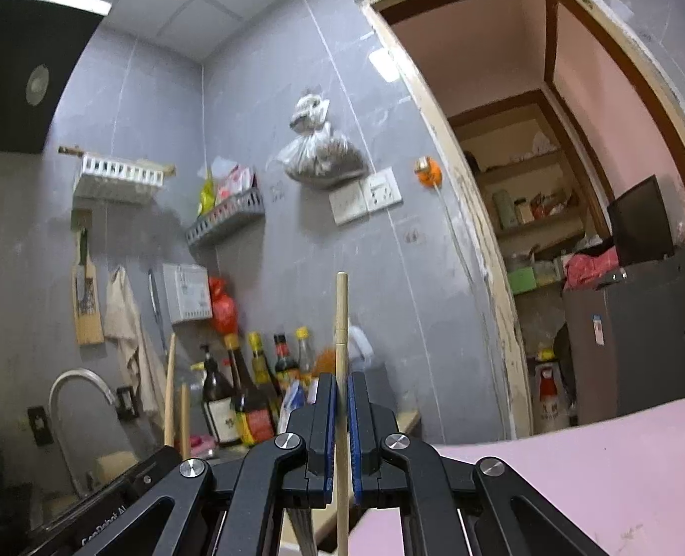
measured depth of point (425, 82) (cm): 66.9
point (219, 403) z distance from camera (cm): 64.2
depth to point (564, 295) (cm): 111.3
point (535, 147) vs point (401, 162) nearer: point (401, 162)
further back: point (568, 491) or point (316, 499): point (568, 491)
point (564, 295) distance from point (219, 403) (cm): 139.2
